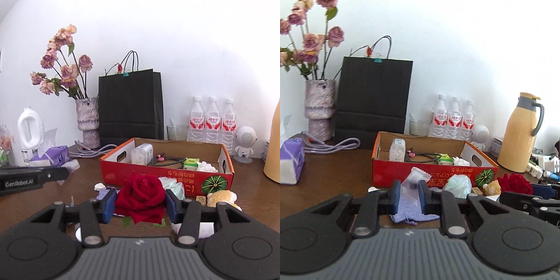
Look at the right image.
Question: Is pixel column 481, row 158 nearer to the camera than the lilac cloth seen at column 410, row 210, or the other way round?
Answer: lilac cloth seen at column 410, row 210

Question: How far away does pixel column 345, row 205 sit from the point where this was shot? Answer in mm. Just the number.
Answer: 77

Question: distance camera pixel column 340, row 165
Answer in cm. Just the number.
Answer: 41.6

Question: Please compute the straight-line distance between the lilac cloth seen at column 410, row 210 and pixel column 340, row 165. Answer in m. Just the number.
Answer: 0.254

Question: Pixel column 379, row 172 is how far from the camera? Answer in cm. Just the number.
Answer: 34.4

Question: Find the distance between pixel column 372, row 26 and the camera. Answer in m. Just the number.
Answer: 0.535

